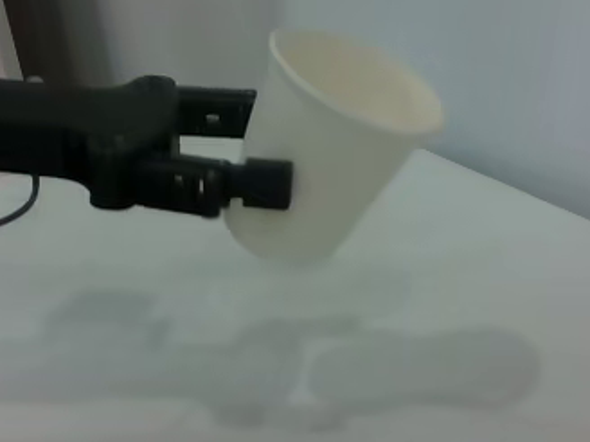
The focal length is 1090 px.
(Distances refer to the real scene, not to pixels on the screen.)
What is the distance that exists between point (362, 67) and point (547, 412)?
17.5 cm

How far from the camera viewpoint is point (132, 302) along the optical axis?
0.618m

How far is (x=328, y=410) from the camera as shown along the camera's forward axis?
0.502m

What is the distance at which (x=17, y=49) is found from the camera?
2.167 metres

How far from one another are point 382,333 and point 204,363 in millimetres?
93

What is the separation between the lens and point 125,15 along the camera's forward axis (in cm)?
160.2

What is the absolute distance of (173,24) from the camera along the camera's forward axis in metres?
1.446

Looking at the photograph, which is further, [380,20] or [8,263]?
[380,20]

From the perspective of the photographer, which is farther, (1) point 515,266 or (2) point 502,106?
(2) point 502,106

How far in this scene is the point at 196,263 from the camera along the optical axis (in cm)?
65.7

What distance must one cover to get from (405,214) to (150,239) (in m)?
0.164

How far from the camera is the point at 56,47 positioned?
77.31 inches

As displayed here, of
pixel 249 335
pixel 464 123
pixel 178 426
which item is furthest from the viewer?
pixel 464 123

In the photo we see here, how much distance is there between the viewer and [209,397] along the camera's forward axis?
0.520 meters

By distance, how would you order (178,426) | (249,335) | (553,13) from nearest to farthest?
1. (178,426)
2. (249,335)
3. (553,13)

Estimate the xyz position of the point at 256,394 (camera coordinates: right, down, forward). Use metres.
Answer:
(-0.019, 0.083, 0.520)

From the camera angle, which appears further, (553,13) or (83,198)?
(83,198)

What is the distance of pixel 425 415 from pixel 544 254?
17.3 cm

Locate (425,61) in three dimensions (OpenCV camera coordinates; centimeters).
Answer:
(9.3, -11.4, 78.1)

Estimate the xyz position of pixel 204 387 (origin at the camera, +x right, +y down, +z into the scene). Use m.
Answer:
(-0.044, 0.081, 0.529)

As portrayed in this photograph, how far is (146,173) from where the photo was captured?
1.336 feet

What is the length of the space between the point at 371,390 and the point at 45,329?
0.193 metres

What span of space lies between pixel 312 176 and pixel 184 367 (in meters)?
0.177
